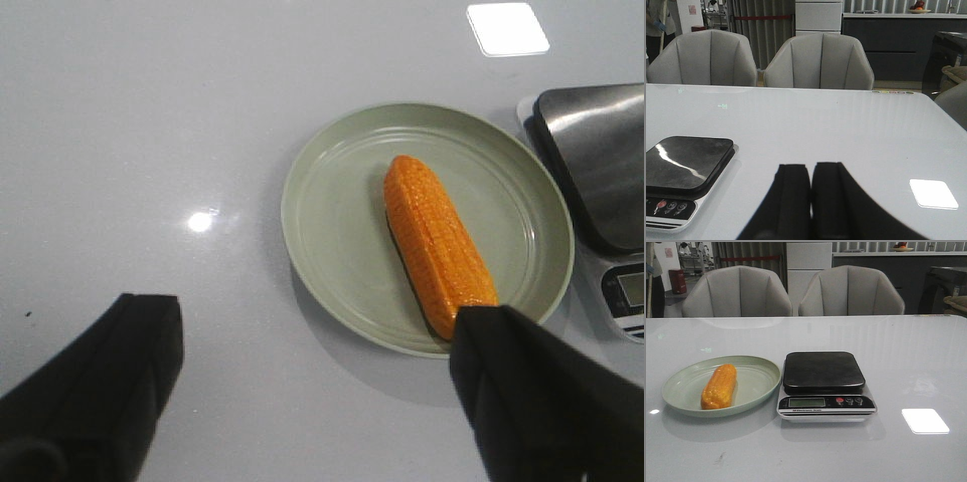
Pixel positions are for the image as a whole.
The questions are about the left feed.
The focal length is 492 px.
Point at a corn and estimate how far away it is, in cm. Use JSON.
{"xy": [436, 242], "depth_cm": 30.6}
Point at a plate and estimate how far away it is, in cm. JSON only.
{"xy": [333, 217], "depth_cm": 34.9}
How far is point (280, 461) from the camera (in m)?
0.282
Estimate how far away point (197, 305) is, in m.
0.320
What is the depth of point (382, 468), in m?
0.284
